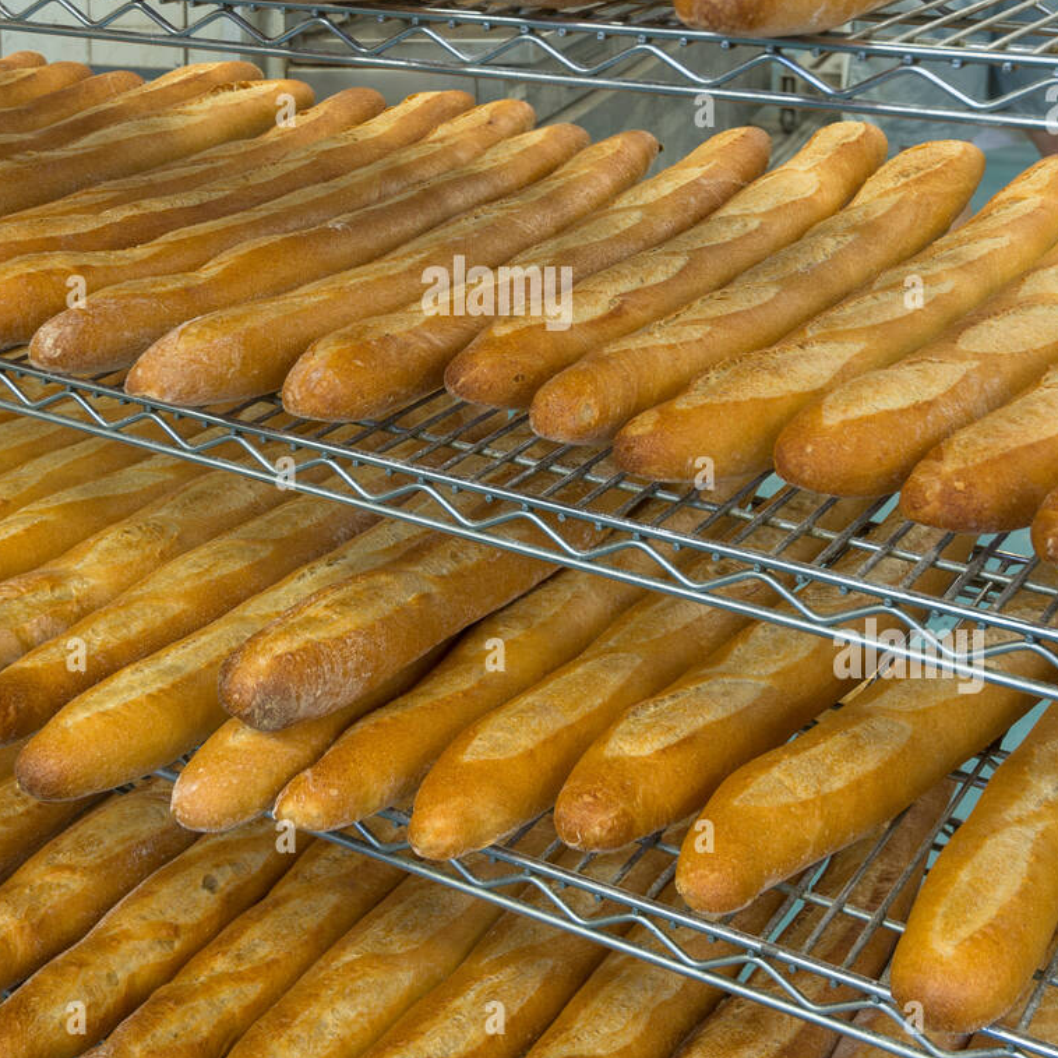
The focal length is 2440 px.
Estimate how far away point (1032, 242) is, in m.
1.806
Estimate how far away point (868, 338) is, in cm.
163.6
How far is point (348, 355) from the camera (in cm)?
164.7
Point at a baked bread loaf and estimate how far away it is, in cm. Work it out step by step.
Position in the image: (663, 285)
Endpoints: (480, 402), (881, 134)
Apparent span = √((881 - 480)² + (402 - 134)²) = 482 px
Physical span ≈ 34.5 cm
Depth = focal length · physical span / apparent span = 2440 · 34.5 / 482 = 174.6 cm
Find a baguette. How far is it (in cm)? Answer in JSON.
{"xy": [221, 239], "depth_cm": 186.8}
